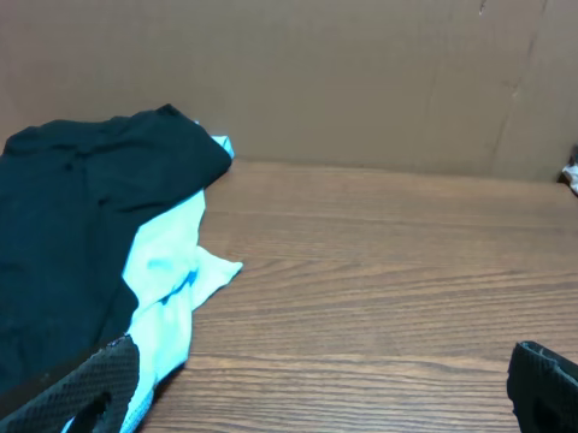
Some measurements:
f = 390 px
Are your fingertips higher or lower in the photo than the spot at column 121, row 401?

higher

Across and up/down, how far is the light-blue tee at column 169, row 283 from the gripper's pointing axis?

left: 5.2 in, then down: 4.7 in

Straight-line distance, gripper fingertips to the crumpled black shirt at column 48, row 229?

13.3 in

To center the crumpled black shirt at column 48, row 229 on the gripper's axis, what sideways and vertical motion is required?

left: 9.4 in, then down: 3.3 in

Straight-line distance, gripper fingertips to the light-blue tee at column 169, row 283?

10.5 in

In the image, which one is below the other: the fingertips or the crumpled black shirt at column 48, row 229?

the fingertips

